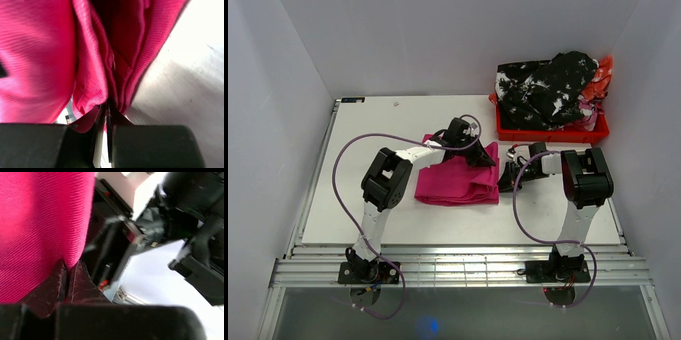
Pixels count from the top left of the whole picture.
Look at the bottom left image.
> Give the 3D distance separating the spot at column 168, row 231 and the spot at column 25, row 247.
My estimate is 15.5 centimetres.
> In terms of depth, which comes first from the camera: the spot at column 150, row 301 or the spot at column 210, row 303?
Looks like the spot at column 210, row 303.
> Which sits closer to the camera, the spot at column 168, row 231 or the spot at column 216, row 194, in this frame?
The spot at column 216, row 194 is the nearer one.
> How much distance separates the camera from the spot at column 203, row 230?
Approximately 23.4 centimetres.
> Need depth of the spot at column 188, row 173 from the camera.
About 20.2 centimetres from the camera.
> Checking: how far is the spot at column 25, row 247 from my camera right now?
I'd estimate 13.5 centimetres.
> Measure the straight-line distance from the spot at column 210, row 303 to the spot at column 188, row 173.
Straight line: 14.8 centimetres.
